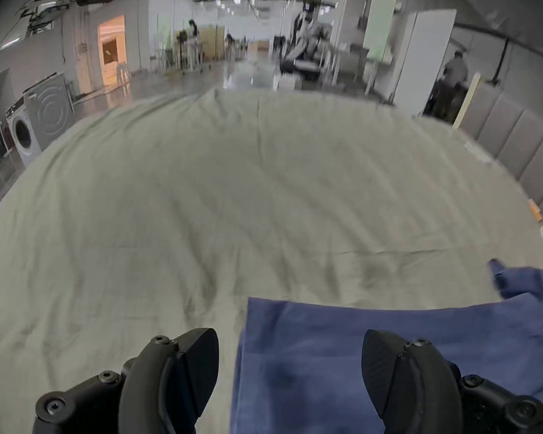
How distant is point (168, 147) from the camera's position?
367 mm

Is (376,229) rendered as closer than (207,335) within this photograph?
No

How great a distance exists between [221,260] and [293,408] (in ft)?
0.484

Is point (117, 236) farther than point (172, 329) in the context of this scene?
Yes

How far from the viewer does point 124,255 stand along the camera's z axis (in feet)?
0.657

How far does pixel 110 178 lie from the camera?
302mm

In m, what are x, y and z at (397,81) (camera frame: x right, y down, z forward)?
(1.908, -2.219, 2.519)

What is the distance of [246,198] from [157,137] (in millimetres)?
300

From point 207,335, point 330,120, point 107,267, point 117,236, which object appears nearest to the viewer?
point 207,335

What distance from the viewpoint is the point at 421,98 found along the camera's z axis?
1982 mm

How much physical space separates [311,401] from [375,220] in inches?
8.76

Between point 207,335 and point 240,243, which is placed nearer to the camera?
point 207,335

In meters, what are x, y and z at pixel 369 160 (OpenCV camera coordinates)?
(0.186, -0.113, 0.370)

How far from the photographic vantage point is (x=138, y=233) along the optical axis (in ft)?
0.731

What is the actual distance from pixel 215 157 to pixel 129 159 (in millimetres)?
181

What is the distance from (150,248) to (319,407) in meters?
0.221

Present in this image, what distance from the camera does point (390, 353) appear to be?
6.8 cm

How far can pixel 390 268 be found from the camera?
0.666 ft

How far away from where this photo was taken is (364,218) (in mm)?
255

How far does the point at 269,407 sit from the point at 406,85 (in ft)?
11.750

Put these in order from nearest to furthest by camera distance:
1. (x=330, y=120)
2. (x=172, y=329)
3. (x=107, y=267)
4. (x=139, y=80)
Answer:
(x=172, y=329) < (x=107, y=267) < (x=330, y=120) < (x=139, y=80)

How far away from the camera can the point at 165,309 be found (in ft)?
0.537

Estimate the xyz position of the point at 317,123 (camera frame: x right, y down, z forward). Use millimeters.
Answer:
(108, -230, 478)
